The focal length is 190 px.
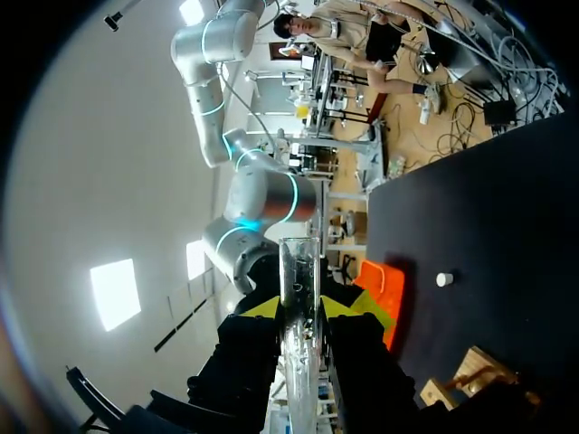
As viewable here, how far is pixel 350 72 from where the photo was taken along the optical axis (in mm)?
2529

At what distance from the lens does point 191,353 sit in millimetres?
2265

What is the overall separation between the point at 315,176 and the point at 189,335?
466.8 centimetres

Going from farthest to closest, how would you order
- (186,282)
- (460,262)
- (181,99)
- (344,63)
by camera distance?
(344,63), (186,282), (181,99), (460,262)

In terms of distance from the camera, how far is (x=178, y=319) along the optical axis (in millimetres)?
2156

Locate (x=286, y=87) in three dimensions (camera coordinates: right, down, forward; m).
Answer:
(-0.403, -4.389, 4.894)

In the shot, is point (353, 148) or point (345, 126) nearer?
point (353, 148)

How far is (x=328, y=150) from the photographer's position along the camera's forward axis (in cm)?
465.1

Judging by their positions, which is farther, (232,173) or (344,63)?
(232,173)

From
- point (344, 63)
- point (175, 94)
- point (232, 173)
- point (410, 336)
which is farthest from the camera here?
point (232, 173)

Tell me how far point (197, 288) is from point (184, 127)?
2.632m

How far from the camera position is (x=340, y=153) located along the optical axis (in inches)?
156.91

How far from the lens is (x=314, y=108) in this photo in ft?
12.781

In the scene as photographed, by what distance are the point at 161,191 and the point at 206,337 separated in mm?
2833

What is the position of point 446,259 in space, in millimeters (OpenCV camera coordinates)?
(258, 59, 261)

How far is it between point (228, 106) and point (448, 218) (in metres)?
4.623

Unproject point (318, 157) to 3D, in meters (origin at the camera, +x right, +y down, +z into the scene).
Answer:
(0.497, -1.729, 4.613)

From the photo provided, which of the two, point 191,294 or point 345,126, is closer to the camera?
point 191,294

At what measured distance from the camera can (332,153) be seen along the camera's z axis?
182.52 inches

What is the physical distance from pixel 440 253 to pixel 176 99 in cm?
300.9

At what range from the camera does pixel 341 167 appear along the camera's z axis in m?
3.924

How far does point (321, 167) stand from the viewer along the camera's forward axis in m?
4.784

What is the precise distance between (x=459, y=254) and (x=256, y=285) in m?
0.312
